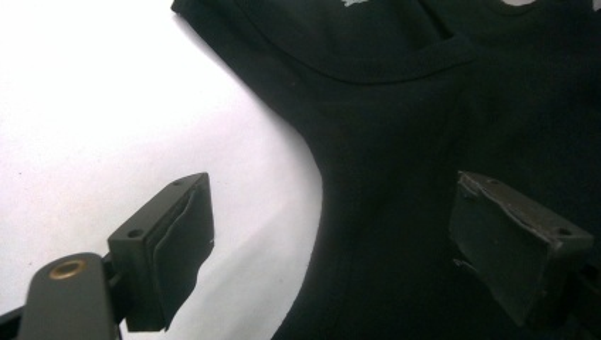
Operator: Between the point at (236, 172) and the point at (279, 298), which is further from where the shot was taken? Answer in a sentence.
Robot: Of the two, the point at (279, 298) and the point at (236, 172), the farther is the point at (236, 172).
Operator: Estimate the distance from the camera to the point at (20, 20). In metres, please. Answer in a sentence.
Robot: From where the picture was taken, the point at (20, 20) is about 0.208 metres away.
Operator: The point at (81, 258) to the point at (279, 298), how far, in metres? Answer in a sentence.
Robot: As the crow flies, the point at (81, 258) to the point at (279, 298) is 0.073 metres.
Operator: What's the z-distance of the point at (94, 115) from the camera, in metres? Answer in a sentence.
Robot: The point at (94, 115) appears at a camera distance of 0.165 metres.
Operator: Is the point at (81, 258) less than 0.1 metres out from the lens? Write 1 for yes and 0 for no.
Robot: 1
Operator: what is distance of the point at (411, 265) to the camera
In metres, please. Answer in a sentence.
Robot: From the lens, the point at (411, 265) is about 0.112 metres away.
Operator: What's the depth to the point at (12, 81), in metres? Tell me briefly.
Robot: The depth of the point at (12, 81) is 0.177 metres.
